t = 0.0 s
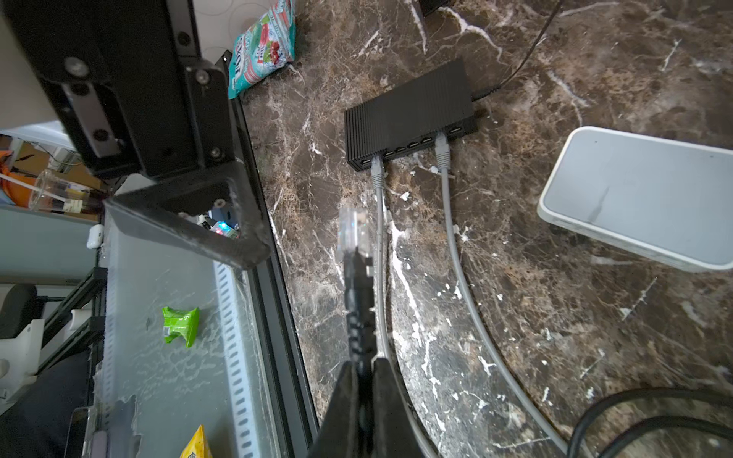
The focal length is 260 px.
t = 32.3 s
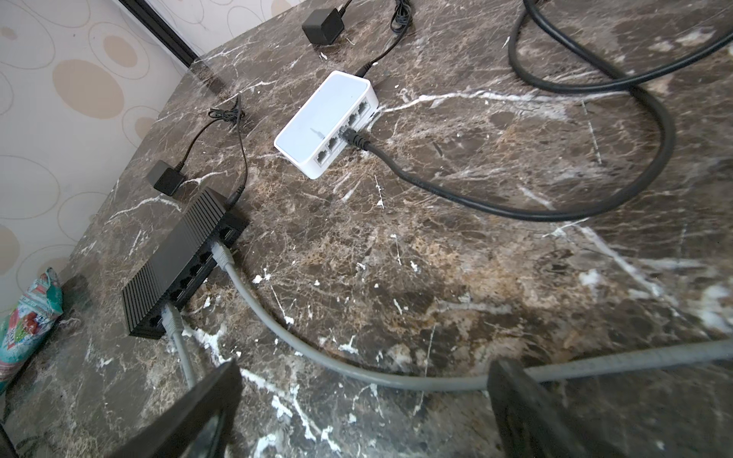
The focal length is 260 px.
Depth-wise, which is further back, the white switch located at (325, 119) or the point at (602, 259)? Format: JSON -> {"result": "white switch located at (325, 119)"}
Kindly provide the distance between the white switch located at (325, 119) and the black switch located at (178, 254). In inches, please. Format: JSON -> {"result_in": 7.8}
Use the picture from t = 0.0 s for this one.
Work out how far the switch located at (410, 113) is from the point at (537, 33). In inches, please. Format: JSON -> {"result_in": 5.4}
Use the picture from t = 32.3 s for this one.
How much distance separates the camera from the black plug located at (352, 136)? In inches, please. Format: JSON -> {"result_in": 9.4}
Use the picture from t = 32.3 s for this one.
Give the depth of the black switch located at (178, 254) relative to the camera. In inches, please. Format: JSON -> {"result_in": 10.3}
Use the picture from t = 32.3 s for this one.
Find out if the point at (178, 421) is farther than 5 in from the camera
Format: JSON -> {"result": false}
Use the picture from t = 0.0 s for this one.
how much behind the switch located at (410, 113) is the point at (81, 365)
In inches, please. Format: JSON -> {"result_in": 12.3}
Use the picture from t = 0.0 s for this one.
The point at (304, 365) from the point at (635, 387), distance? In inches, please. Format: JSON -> {"result_in": 11.3}
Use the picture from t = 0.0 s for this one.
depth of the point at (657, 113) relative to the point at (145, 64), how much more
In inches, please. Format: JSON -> {"result_in": 3.1}
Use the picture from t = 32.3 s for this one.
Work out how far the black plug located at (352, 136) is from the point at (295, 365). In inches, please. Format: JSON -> {"result_in": 7.2}
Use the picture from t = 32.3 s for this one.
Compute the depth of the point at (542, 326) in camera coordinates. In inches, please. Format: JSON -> {"result_in": 5.2}
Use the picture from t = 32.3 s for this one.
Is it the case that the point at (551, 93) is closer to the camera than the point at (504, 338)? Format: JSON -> {"result": false}
